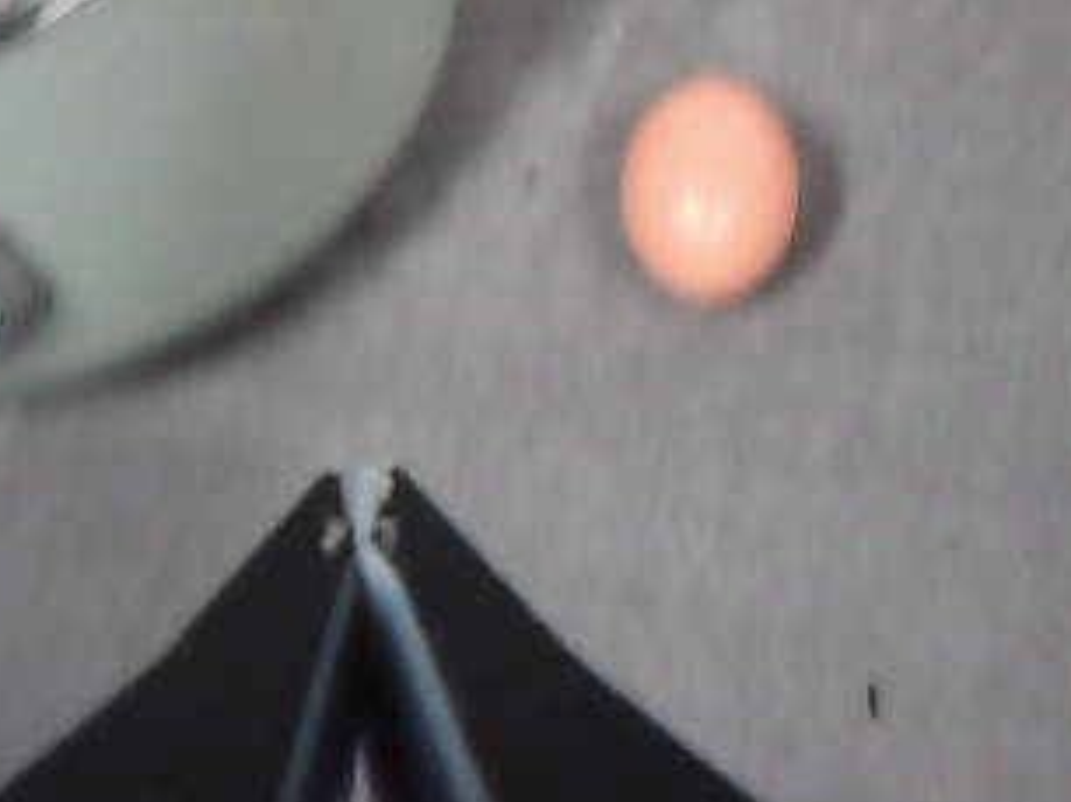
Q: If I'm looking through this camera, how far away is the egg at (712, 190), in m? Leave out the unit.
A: 0.372
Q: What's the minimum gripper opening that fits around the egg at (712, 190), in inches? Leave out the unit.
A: 1.7
